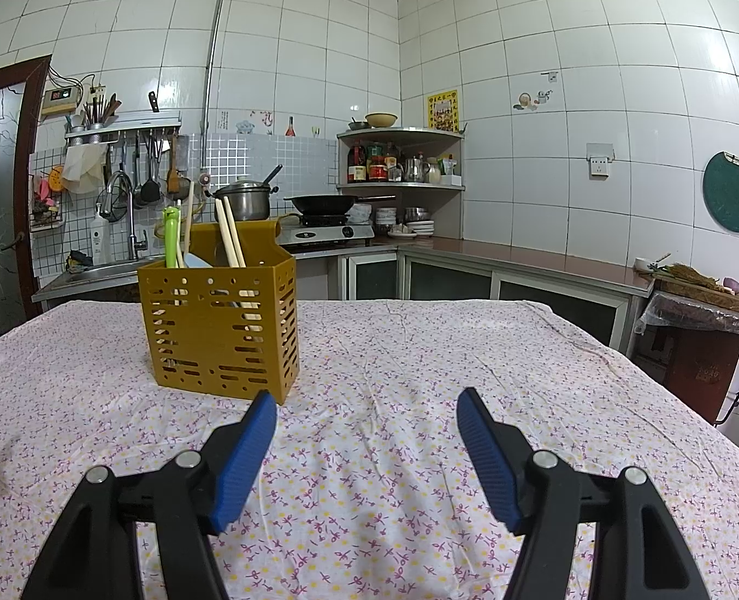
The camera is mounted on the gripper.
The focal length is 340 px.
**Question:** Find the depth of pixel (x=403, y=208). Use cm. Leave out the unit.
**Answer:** 208.9

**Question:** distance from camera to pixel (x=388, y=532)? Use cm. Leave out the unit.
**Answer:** 16.6

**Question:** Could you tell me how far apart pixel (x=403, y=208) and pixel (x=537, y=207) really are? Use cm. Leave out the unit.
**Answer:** 85.8

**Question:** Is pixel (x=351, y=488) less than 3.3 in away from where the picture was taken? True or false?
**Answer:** false

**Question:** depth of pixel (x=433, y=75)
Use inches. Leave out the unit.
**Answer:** 72.5

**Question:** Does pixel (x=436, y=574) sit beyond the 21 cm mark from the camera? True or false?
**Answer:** false

